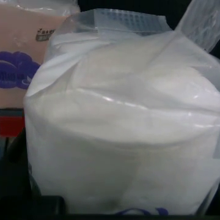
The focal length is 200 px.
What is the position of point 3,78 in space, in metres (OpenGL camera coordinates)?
(-0.161, 0.049, -0.293)

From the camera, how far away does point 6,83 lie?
301mm

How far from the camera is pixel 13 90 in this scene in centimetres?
31.4

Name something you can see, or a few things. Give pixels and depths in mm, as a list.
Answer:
- pink tissue pack (4,55): 268 mm

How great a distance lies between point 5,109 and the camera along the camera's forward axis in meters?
0.337

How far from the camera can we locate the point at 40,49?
27.6 centimetres

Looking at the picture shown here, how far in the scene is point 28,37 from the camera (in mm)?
259

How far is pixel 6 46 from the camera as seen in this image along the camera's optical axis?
26.0cm

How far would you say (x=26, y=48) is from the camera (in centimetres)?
27.0

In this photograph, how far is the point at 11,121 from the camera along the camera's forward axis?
33.9 centimetres

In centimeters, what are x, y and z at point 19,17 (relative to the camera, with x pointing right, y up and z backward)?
(-11.2, 11.4, -23.9)
